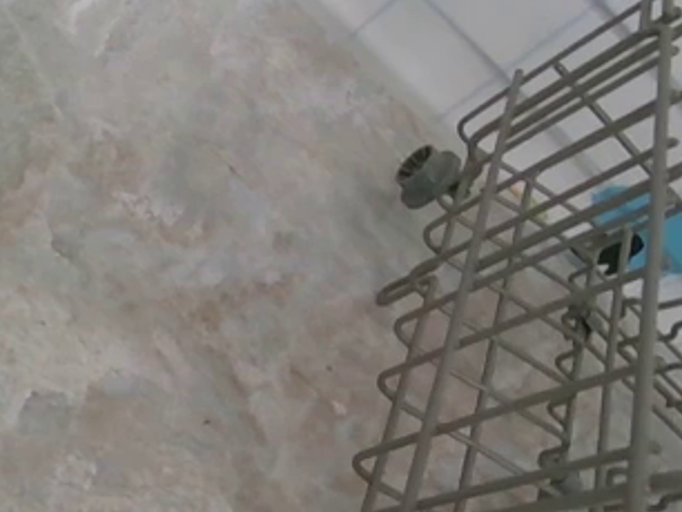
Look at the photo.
What's the z-distance of the point at x=257, y=270 from the camera?
1: 147.5 centimeters
2: 60.3 centimeters
3: 94.3 centimeters
4: 38.5 centimeters

4

Find how much deeper the point at x=536, y=81 is than the point at x=326, y=444 in this image.
1: 16.9 centimeters
2: 24.8 centimeters

1

The point at x=134, y=145 closer than the point at x=61, y=288?
1: Yes
2: No

2

Depth estimate for the point at x=640, y=437, please.
1: 5.3 centimeters
2: 8.6 centimeters
3: 13.9 centimeters
4: 22.5 centimeters

4

